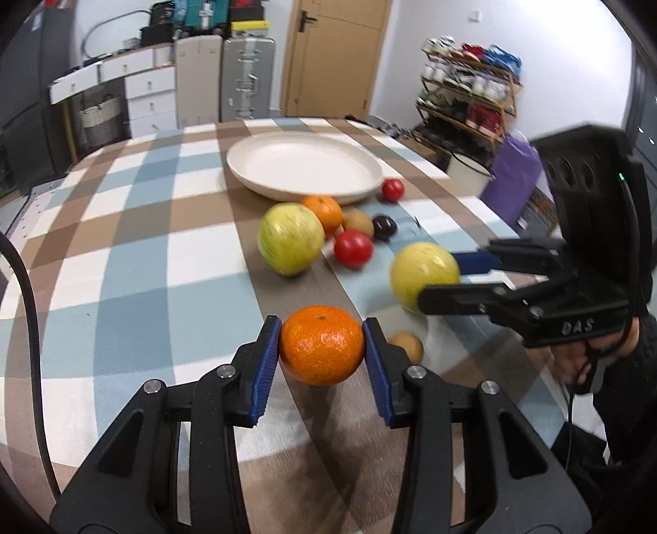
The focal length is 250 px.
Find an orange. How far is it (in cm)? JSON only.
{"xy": [322, 341], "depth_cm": 10.1}
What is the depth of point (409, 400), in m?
0.07
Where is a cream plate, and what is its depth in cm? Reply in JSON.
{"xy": [281, 165], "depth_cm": 32.1}
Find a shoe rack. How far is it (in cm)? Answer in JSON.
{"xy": [505, 106], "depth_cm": 90.2}
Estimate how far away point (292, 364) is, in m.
0.10
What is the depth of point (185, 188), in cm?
26.0
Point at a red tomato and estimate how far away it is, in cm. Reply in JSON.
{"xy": [354, 249], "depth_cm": 19.2}
